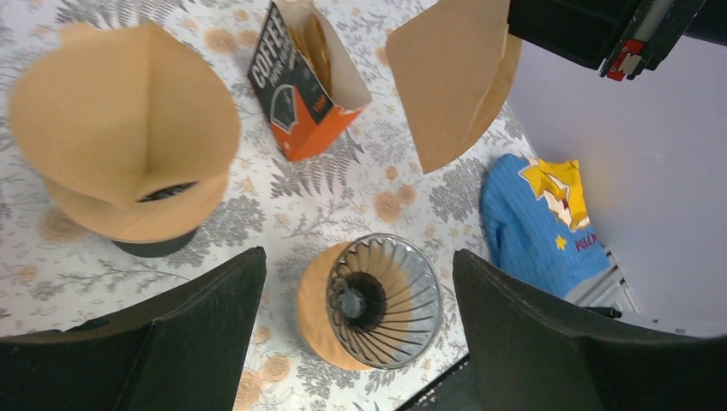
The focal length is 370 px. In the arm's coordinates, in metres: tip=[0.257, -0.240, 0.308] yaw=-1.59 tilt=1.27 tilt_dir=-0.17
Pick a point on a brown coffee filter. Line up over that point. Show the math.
Brown coffee filter: at (450, 77)
Spot straight below the gripper: (239, 313)
Offset right in the image ≈ 0.083 m
Offset up in the image ≈ 0.144 m
Image right, in the arm's axes = (cos(yaw), sin(yaw)) = (cos(-1.59), sin(-1.59)) = (-0.019, -1.000)
Image up, in the arm's axes = (-sin(yaw), cos(yaw)) = (1.000, -0.019)
Move = offset right · image right + offset up · image up = 0.083 · (-0.019, -1.000) + 0.144 · (1.000, -0.019) = (0.142, -0.086) m
Target = tip + move = (0.257, -0.240) + (0.142, -0.086) = (0.399, -0.326) m
Distance to move = √(0.142² + (-0.086)²) = 0.166 m
Lined up already (within 0.02 m)? 0.166 ≥ 0.02, so no
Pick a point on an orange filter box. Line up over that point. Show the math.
Orange filter box: at (309, 81)
Spot straight below the gripper: (239, 313)
Offset right in the image ≈ 0.022 m
Offset up in the image ≈ 0.222 m
Image right, in the arm's axes = (cos(yaw), sin(yaw)) = (cos(-1.59), sin(-1.59)) = (-0.019, -1.000)
Image up, in the arm's axes = (-sin(yaw), cos(yaw)) = (1.000, -0.019)
Move = offset right · image right + offset up · image up = 0.022 · (-0.019, -1.000) + 0.222 · (1.000, -0.019) = (0.222, -0.026) m
Target = tip + move = (0.257, -0.240) + (0.222, -0.026) = (0.479, -0.266) m
Distance to move = √(0.222² + (-0.026)²) = 0.224 m
Lined up already (within 0.02 m)? 0.224 ≥ 0.02, so no
